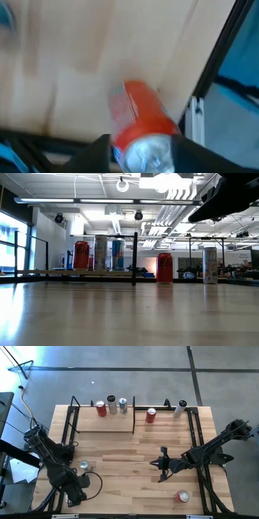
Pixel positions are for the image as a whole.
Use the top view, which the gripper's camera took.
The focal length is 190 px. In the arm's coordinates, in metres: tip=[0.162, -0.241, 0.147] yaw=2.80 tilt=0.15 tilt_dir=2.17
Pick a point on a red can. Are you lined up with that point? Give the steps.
Red can: at (142, 139)
Spot straight below the gripper: (117, 72)
Gap right in the image ≈ 0.008 m
Gap up in the image ≈ -0.024 m
Image right, in the arm's axes = (cos(yaw), sin(yaw)) = (cos(2.80), sin(2.80)) = (-0.942, 0.335)
Image up, in the arm's axes = (-sin(yaw), cos(yaw)) = (-0.335, -0.942)
Move = gap right × image right + gap up × image up = 0.008 × (-0.942, 0.335) + (-0.024) × (-0.335, -0.942) = (0.001, 0.025) m
Target = tip + move = (0.162, -0.241) + (0.001, 0.025) = (0.163, -0.216) m
Length of the move = √(0.001² + 0.025²) = 0.025 m
Lined up (within 0.02 m)? 0.025 ≥ 0.02, so no
